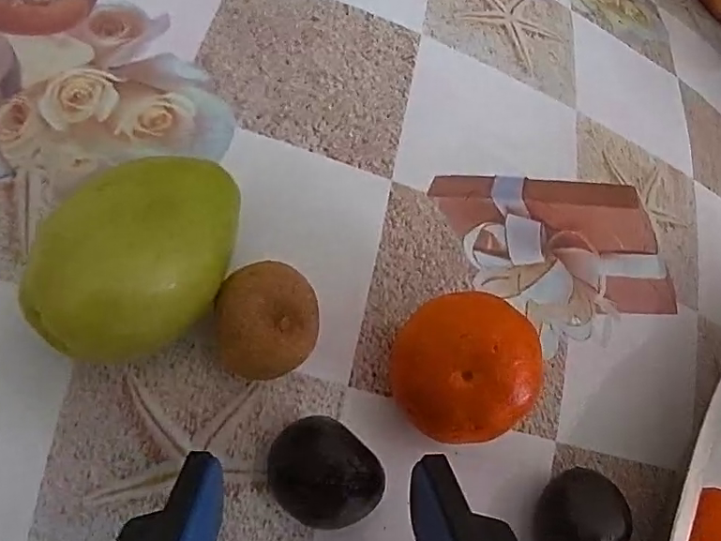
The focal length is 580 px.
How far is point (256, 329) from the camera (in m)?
0.122
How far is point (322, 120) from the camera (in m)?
0.163
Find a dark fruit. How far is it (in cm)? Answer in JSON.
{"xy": [326, 471], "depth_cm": 11.8}
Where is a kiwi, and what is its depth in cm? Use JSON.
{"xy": [267, 319], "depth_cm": 12.3}
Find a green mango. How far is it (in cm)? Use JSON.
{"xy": [133, 255], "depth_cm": 10.5}
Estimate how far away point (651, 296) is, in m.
0.180
